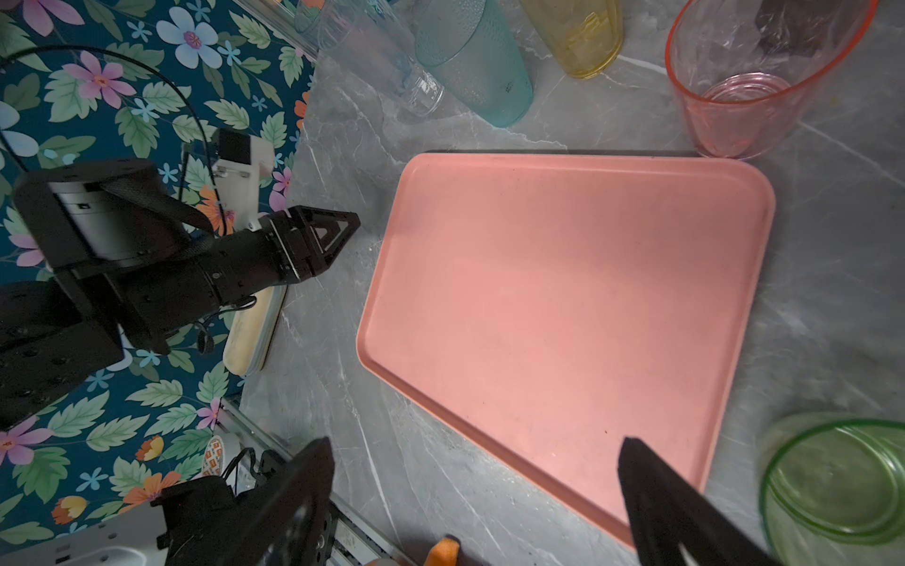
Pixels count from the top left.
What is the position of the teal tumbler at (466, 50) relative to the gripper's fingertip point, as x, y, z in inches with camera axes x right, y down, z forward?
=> (0.0, -8.7, 6.3)
